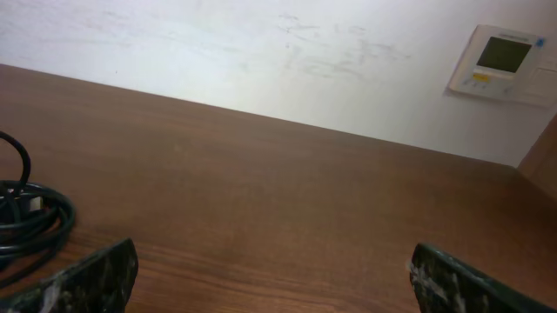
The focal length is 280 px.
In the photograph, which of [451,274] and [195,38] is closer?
[451,274]

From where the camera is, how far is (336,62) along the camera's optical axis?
571 millimetres

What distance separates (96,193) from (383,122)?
21.89 inches

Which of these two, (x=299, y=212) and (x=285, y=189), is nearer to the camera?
(x=299, y=212)

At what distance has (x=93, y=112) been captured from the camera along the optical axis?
50.3 cm

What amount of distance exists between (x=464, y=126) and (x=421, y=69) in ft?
0.58

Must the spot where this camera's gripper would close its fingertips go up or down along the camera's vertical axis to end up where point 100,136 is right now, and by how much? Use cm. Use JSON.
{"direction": "up", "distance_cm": 6.5}

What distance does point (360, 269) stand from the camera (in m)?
0.31

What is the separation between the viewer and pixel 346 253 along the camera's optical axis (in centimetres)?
33.2

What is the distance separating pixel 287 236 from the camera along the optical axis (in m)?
0.34

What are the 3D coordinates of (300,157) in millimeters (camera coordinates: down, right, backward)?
(4, 44, -508)

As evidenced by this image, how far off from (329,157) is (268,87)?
203 mm

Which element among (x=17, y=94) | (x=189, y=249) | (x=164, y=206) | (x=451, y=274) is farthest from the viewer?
(x=17, y=94)

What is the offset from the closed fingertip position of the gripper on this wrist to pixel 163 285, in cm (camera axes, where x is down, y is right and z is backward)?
(8.4, -10.2, -16.0)

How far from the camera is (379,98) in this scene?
1.981ft

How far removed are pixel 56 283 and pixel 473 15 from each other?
67.9cm

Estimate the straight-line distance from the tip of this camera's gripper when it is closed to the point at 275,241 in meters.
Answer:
0.24

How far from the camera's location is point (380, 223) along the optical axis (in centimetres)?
39.1

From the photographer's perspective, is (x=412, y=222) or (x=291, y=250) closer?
(x=291, y=250)

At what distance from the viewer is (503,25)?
0.52 meters

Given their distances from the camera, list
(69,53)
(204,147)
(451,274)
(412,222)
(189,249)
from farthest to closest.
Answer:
(69,53) → (204,147) → (412,222) → (189,249) → (451,274)

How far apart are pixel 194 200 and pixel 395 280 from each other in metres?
0.26

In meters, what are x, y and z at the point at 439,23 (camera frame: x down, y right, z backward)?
(-0.249, 0.307, -0.526)

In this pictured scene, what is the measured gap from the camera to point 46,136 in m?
0.41

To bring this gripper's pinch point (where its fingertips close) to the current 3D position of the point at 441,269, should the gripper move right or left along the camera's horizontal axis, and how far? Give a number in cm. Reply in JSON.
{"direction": "right", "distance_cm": 4.6}

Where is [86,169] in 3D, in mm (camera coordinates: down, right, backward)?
(18, -251, -371)

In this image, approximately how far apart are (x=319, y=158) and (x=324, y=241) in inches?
8.03
